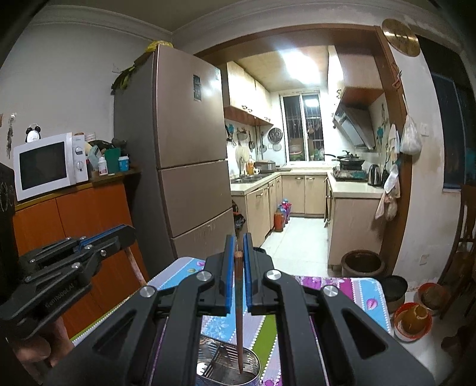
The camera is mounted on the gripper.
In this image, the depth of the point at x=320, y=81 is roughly 236.3 cm.
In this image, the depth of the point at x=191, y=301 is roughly 6.0 cm.
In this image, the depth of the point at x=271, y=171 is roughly 294.7 cm.
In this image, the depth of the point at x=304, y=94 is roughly 288.3 cm.
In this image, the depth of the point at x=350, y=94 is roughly 123.3 cm.
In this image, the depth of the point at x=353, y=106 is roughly 155.7 cm.
